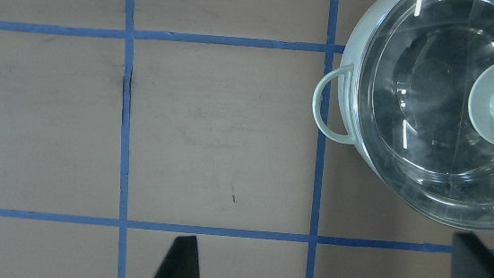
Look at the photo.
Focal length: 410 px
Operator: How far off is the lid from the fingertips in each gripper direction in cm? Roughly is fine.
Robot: Right 14 cm, up 2 cm, forward 30 cm.
